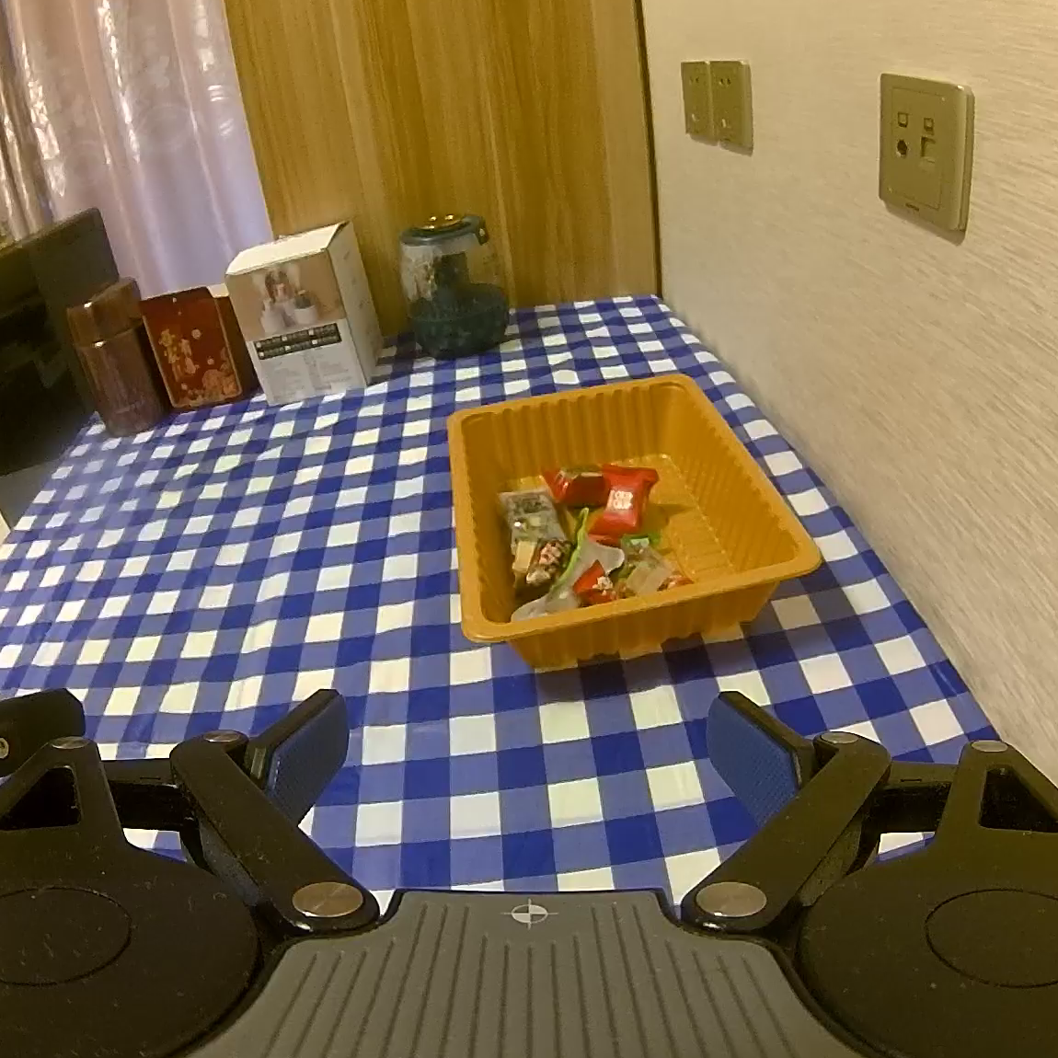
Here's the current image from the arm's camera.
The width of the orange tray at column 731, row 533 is twenty-two centimetres.
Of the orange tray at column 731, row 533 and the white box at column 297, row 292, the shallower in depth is the orange tray.
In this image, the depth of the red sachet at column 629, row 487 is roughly fifty-one centimetres.
